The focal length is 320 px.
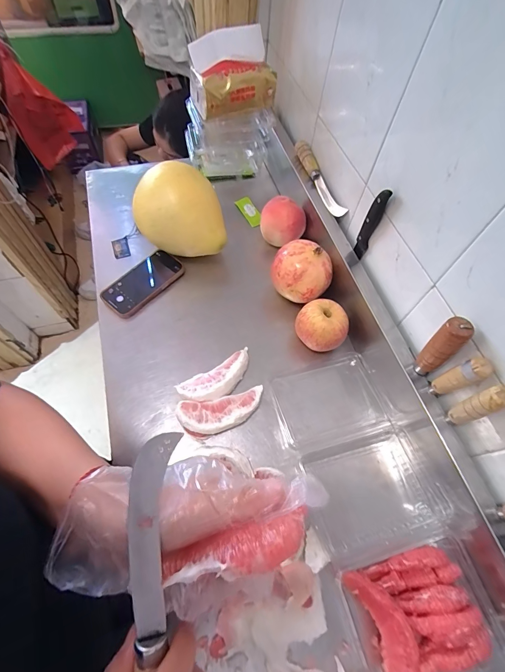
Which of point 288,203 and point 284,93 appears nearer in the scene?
point 288,203

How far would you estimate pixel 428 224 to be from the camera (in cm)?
39.7

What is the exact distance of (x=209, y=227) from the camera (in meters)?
0.549

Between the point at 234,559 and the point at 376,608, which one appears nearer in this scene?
the point at 234,559

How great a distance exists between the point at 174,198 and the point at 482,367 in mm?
482

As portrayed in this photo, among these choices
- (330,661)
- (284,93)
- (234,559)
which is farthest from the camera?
(284,93)

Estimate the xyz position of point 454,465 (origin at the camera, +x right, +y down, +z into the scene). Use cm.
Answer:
(27.0, 17.3, 43.0)

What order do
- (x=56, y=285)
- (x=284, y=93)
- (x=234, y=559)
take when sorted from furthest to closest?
(x=56, y=285) > (x=284, y=93) > (x=234, y=559)

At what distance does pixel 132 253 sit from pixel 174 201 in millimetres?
172

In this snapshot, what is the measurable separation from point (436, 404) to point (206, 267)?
0.451 meters

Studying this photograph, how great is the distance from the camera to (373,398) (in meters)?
0.525

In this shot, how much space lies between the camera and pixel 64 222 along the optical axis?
4.876 feet

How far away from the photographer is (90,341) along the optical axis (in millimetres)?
1373

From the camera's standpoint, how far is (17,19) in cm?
156.6

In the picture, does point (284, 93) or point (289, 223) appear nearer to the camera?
point (289, 223)

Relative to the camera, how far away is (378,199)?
0.453 metres

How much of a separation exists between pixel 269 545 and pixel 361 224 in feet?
1.570

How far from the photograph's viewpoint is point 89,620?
11.17 inches

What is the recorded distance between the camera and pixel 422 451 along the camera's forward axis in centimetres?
46.1

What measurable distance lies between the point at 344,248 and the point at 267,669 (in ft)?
1.937

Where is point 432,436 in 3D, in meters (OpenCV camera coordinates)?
(0.256, 0.144, 0.459)

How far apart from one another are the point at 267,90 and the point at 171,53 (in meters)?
1.033

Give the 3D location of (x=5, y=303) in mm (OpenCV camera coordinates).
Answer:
(-893, -119, 1164)
